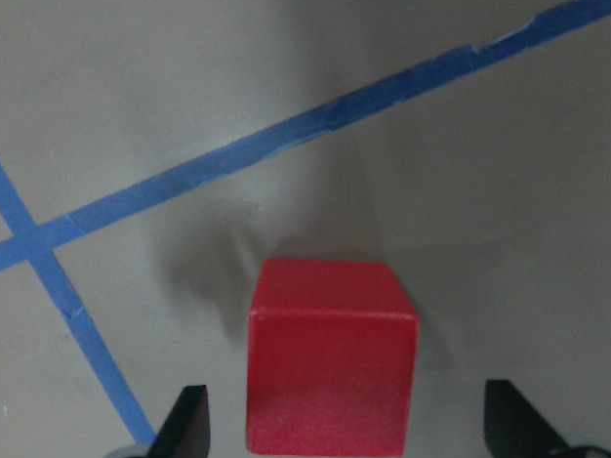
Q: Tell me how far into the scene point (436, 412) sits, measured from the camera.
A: 19.3cm
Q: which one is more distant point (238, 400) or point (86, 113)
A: Point (238, 400)
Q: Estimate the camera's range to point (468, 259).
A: 17.6cm
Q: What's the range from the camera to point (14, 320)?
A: 17.9cm
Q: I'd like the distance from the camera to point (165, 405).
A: 19.0cm
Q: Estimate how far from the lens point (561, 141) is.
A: 16.5cm
